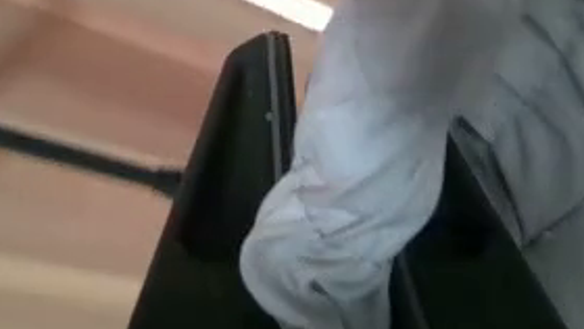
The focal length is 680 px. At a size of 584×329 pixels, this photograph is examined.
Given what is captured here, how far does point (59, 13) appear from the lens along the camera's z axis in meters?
0.68

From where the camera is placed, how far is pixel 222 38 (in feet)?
2.50

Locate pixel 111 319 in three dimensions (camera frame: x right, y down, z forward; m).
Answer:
(-0.256, 0.216, 0.978)

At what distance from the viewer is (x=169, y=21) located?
0.72m

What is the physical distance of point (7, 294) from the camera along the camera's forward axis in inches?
33.53

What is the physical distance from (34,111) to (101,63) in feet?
0.29

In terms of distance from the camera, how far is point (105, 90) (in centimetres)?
72.6

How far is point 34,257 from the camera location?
2.535ft

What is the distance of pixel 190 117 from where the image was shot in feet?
2.62

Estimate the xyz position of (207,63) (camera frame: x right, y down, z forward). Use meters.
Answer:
(-0.103, -0.122, 0.803)

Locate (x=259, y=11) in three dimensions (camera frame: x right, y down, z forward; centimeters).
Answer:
(-3.7, -16.8, 72.7)

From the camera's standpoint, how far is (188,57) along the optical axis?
78.2 centimetres

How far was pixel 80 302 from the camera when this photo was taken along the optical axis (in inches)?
36.08
